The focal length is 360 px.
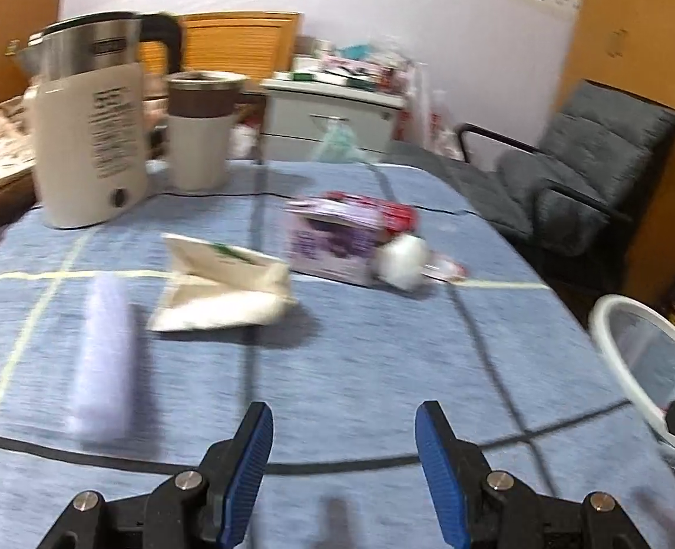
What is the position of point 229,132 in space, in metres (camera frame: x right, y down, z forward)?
(-0.121, -0.163, 0.377)

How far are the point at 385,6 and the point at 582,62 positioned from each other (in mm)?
761

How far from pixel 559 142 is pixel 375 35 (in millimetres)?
761

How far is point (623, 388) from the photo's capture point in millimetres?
241

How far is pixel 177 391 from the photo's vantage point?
178 mm

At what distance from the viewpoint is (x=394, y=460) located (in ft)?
0.542

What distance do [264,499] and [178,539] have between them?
0.331 ft

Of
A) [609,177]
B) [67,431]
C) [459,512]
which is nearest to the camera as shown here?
[459,512]

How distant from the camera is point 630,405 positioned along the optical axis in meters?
0.214

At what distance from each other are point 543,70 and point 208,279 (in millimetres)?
1536

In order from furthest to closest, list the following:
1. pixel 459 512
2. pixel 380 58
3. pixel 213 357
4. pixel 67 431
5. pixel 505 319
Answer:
pixel 380 58
pixel 505 319
pixel 213 357
pixel 67 431
pixel 459 512

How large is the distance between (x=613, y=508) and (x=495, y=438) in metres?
0.143

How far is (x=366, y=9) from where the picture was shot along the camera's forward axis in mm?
1139

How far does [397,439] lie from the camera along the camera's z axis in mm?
176

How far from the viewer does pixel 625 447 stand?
17.8 cm

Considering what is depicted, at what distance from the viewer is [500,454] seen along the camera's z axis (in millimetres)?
173

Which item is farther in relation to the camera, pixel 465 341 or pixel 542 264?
pixel 542 264

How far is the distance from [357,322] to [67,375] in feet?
0.644

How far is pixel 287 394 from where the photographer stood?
0.623ft

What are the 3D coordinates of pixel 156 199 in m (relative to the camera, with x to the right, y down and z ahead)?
(-0.201, -0.089, 0.365)

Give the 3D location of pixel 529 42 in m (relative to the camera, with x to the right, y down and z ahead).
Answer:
(0.750, -0.954, 1.082)

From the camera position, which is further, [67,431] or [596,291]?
[596,291]

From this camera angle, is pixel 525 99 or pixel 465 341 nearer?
pixel 465 341
